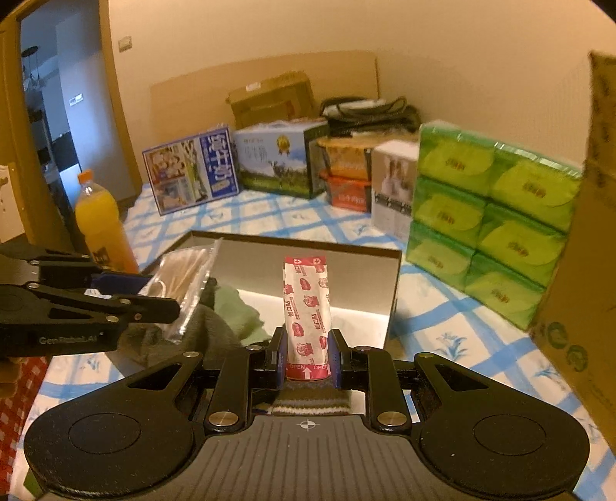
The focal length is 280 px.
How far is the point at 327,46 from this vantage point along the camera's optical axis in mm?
1331

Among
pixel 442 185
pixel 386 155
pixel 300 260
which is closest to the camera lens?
pixel 300 260

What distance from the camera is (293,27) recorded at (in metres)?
1.230

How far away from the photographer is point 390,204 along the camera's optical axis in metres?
0.554

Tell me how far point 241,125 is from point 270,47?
1.815 feet

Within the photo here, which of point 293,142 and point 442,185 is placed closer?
point 442,185

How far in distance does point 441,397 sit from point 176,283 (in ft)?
0.677

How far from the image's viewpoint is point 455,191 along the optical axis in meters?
0.385

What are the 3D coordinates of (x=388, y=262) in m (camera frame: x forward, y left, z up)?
(0.353, -0.103, 0.005)

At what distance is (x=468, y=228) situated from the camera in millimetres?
385

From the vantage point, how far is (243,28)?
1180 millimetres

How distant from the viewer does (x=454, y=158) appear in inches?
14.38

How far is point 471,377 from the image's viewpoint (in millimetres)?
72

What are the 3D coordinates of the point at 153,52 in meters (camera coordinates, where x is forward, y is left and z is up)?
(1.119, 0.872, 1.219)

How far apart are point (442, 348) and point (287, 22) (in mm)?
1761

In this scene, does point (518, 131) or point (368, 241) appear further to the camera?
point (518, 131)

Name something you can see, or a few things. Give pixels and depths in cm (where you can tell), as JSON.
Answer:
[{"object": "orange drink bottle", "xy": [102, 224], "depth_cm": 42.4}, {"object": "flat cardboard sheet", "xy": [198, 98], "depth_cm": 130.5}, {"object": "open doorway", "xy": [50, 116]}]

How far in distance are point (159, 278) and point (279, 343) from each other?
152mm
